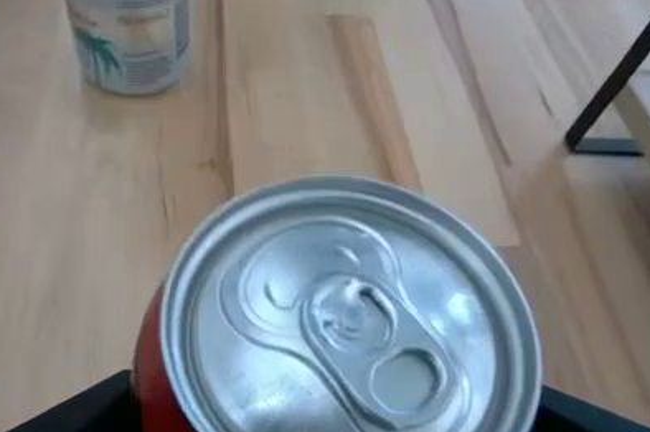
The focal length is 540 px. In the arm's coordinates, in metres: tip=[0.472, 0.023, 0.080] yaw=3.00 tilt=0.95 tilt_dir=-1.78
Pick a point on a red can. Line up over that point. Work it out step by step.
Red can: pixel (335, 361)
Where the gripper would land: (319, 387)
Error right in the picture ≈ -0.004 m
Error up in the picture ≈ -0.012 m (measured in the arm's xy plane; from this camera angle, the point appears above the landing spot)
Picture right, in the arm's axes = (cos(yaw), sin(yaw)) = (cos(3.00), sin(3.00)) = (-0.990, 0.141)
Picture up, in the arm's axes = (-sin(yaw), cos(yaw)) = (-0.141, -0.990)
Move = error right × picture right + error up × picture up = -0.004 × (-0.990, 0.141) + (-0.012) × (-0.141, -0.990) = (0.006, 0.011) m
New position = tip + move = (0.472, 0.023) + (0.006, 0.011) = (0.478, 0.034) m
Distance to move = √(0.006² + 0.011²) = 0.013 m
Lined up already (within 0.02 m)? 0.013 < 0.02, so yes
